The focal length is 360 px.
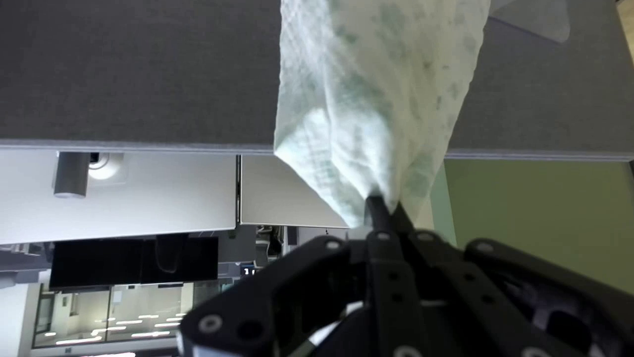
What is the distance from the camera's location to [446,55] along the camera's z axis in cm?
19.0

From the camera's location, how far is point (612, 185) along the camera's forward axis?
4.958 feet

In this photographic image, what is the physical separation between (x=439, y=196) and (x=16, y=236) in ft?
4.549

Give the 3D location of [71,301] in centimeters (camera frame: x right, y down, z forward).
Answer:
(-301.0, 147.3, 442.0)

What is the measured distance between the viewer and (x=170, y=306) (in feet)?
14.702

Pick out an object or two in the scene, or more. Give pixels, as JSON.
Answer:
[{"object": "cloth", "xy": [376, 94]}]

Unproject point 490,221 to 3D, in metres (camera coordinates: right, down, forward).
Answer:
(0.701, 0.167, 1.487)

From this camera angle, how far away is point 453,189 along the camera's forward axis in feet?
5.033

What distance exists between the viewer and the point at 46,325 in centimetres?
432.6

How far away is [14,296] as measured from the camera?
14.253 ft

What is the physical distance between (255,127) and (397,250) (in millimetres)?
505

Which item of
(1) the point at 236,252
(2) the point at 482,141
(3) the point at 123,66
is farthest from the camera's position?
(1) the point at 236,252

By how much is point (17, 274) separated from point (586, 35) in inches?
191.24

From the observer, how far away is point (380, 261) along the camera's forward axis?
0.106m

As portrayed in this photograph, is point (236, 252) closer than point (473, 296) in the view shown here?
No

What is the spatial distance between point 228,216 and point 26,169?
0.463m

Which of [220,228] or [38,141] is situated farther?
[220,228]

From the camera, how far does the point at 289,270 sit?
10.6 centimetres
